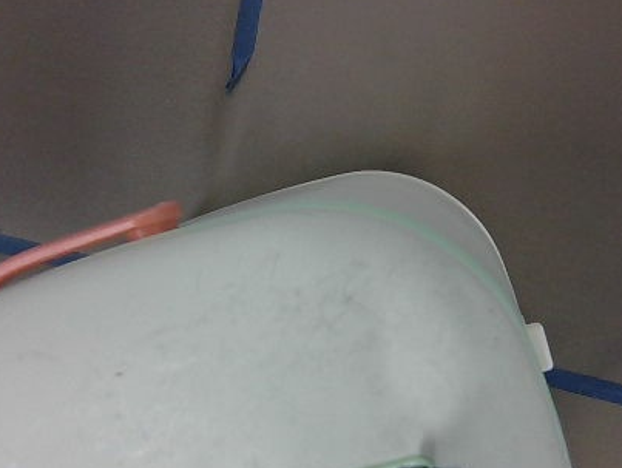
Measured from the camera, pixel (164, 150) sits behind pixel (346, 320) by 19.6 cm.
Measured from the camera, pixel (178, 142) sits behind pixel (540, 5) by 4.8 cm.
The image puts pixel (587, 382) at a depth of 33.0 cm.
